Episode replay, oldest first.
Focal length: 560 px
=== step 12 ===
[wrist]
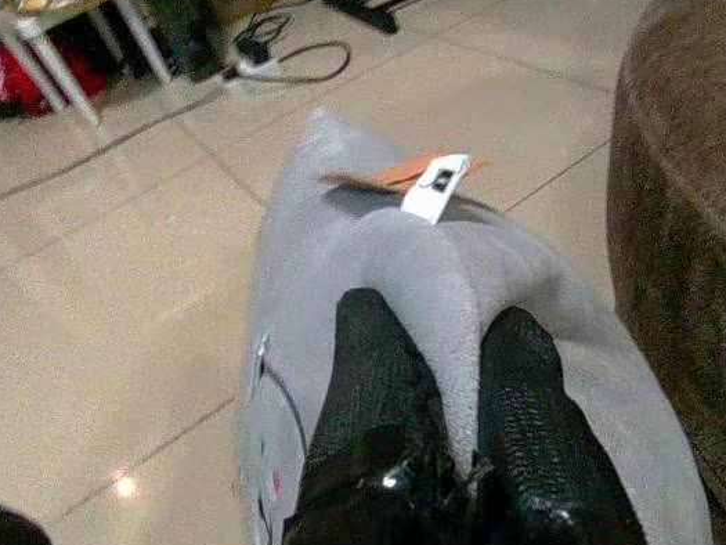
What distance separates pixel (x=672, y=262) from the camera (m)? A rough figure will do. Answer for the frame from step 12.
Pixel (x=672, y=262) is at a depth of 0.23 m.
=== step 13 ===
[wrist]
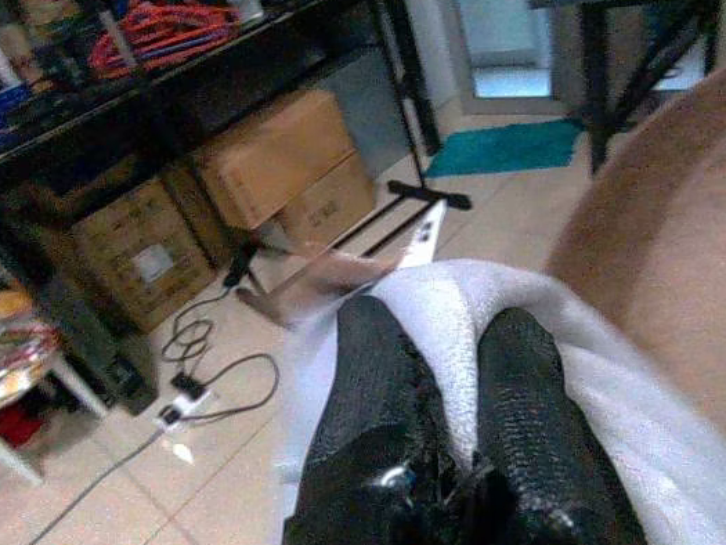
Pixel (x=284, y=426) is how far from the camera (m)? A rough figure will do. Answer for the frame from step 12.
The distance from the camera to pixel (x=284, y=426) is 0.14 m.
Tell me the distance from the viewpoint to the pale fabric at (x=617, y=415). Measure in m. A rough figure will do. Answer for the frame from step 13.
The image puts the pale fabric at (x=617, y=415) at a depth of 0.09 m.
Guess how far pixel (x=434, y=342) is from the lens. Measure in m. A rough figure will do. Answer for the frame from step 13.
Pixel (x=434, y=342) sits 0.07 m from the camera.
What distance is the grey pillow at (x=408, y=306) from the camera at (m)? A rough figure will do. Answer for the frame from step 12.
The grey pillow at (x=408, y=306) has a depth from the camera of 0.08 m.
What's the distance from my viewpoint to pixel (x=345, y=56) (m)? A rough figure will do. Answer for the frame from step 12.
Looking through the camera, pixel (x=345, y=56) is about 1.25 m away.
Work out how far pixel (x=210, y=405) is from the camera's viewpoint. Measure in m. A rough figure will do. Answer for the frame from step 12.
From the lens, pixel (x=210, y=405) is about 0.67 m away.
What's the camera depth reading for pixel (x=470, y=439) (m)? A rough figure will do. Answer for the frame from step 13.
Seen from the camera, pixel (x=470, y=439) lies at a depth of 0.06 m.
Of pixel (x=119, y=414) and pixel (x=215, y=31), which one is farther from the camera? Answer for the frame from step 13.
Of pixel (x=215, y=31) and pixel (x=119, y=414), the more distant from the viewpoint is pixel (x=119, y=414).
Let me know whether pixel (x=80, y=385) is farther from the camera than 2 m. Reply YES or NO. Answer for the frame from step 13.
NO
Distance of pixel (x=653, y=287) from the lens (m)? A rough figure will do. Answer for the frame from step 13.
The scene depth at pixel (x=653, y=287) is 0.39 m.
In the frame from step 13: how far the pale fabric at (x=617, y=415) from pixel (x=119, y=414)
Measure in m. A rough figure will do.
The actual distance between the pale fabric at (x=617, y=415) and pixel (x=119, y=414) is close to 1.56 m.
